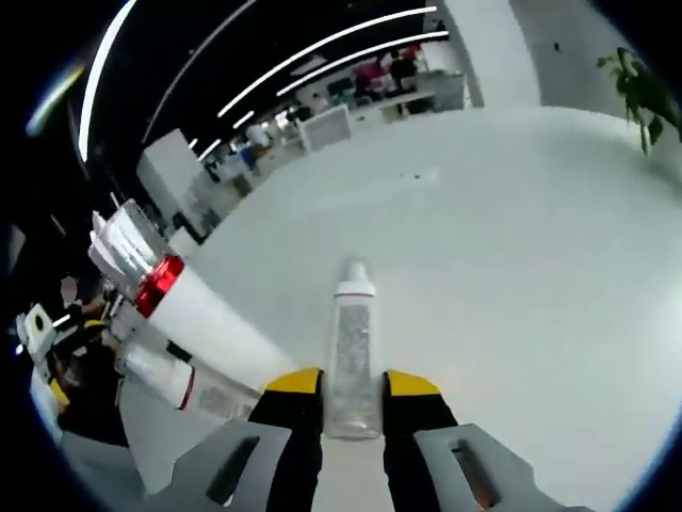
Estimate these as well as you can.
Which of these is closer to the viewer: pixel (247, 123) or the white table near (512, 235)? the white table near (512, 235)
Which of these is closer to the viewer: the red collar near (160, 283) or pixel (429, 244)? the red collar near (160, 283)
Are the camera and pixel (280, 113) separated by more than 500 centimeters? no
